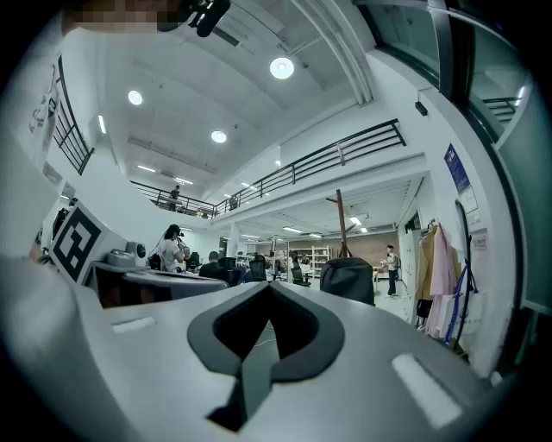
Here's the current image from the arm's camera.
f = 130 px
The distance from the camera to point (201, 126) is 3.66 metres.
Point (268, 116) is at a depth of 3.68 metres.
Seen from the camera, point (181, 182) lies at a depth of 5.80 metres.
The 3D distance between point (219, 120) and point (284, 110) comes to 2.19 metres.
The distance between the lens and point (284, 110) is 3.47 metres.
